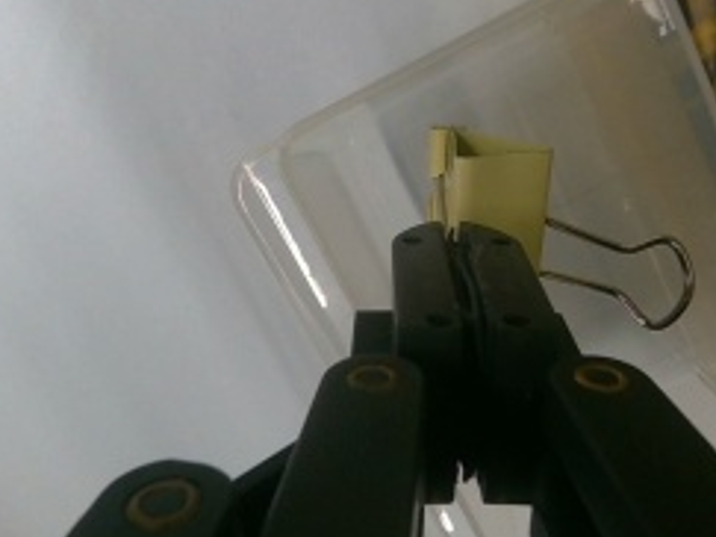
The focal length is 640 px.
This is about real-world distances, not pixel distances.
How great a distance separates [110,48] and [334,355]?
0.123m

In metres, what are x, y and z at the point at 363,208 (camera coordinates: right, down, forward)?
(0.002, -0.020, 0.212)

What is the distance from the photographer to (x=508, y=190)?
12.4 centimetres

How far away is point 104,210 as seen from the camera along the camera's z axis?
0.218m

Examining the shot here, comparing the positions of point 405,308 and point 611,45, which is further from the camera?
point 611,45

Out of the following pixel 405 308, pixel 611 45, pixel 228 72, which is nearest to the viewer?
pixel 405 308

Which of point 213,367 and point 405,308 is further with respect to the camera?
point 213,367

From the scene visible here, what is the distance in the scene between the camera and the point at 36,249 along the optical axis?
0.728 ft

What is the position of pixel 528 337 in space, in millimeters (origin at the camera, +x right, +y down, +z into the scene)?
(22, 9, 80)

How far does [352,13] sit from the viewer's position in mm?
198

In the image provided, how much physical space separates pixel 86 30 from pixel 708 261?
206 mm

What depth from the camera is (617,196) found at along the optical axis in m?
0.205

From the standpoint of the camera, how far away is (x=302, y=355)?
0.226 meters

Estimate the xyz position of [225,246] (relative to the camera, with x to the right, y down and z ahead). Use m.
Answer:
(-0.044, -0.008, 0.219)

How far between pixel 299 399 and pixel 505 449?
157mm

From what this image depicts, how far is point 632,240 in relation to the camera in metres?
0.208

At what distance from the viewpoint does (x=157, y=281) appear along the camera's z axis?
22.3cm

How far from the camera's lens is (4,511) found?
0.247 meters

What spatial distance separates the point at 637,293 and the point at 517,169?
0.117 meters

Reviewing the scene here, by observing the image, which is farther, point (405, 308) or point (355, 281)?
point (355, 281)

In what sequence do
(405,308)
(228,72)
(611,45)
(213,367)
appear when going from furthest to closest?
(213,367), (228,72), (611,45), (405,308)

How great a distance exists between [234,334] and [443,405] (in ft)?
0.506

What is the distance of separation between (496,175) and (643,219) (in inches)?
4.25
